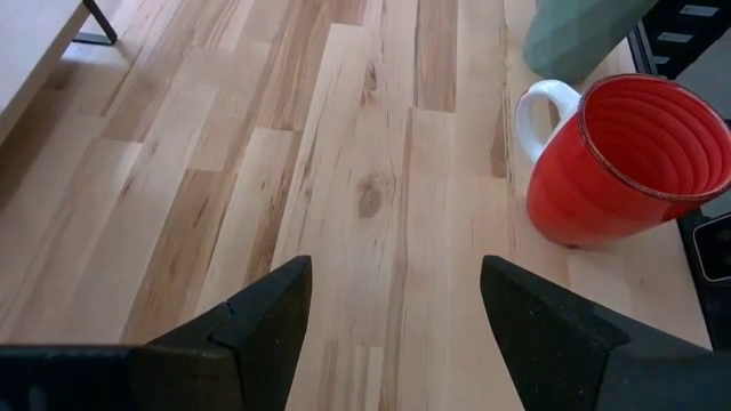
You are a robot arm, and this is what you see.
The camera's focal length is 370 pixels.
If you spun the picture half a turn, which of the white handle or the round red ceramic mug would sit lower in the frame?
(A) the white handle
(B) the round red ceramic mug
A
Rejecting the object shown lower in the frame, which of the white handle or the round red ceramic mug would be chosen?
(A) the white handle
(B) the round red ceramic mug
A
